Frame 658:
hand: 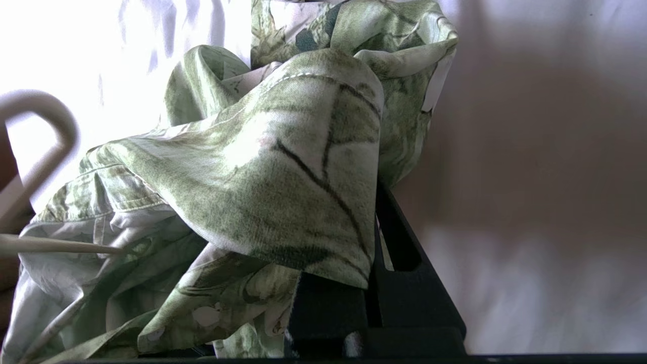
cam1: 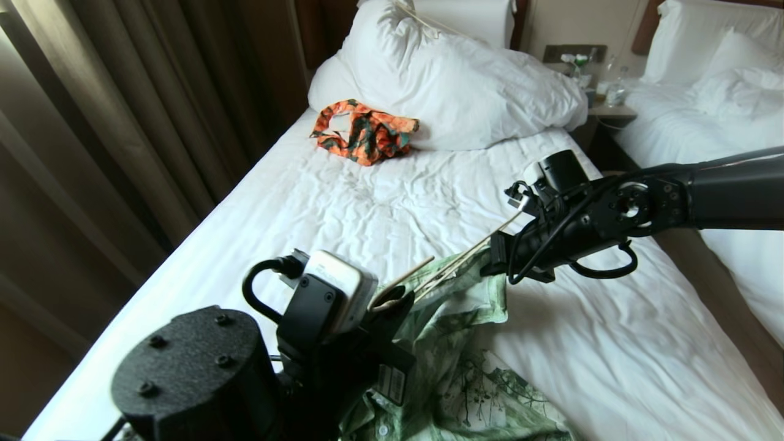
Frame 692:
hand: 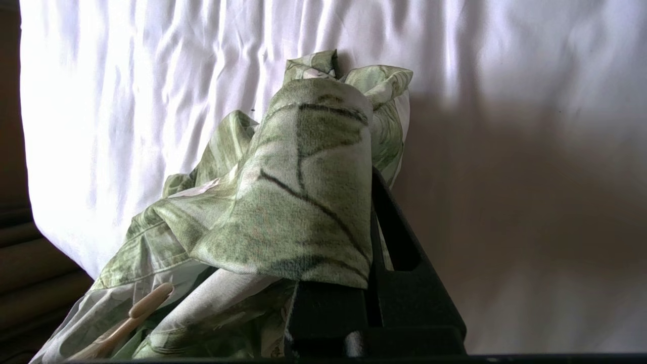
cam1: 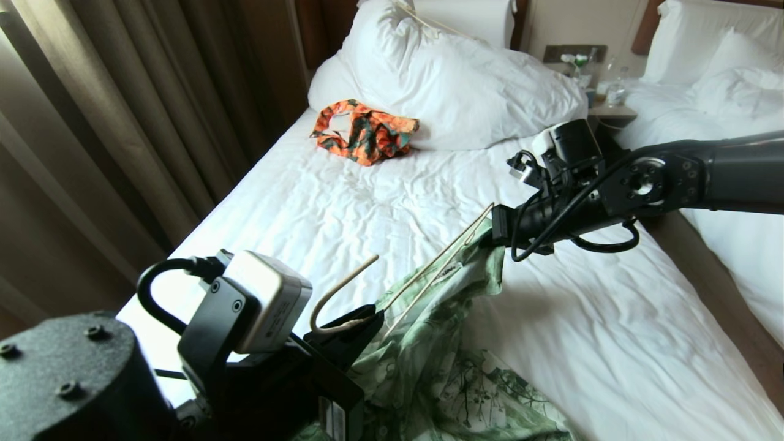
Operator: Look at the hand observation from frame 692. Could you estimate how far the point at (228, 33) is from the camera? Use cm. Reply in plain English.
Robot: The point at (228, 33) sits about 32.2cm away.
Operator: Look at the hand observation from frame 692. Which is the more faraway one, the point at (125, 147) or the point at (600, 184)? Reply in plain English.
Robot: That would be the point at (125, 147).
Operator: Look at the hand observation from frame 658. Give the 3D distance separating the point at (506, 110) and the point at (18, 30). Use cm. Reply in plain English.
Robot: Close to 59.1cm.
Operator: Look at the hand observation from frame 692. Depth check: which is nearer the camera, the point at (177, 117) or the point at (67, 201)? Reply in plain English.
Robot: The point at (177, 117) is closer to the camera.
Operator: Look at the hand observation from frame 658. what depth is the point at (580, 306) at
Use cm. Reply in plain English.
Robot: That's 18.4cm.
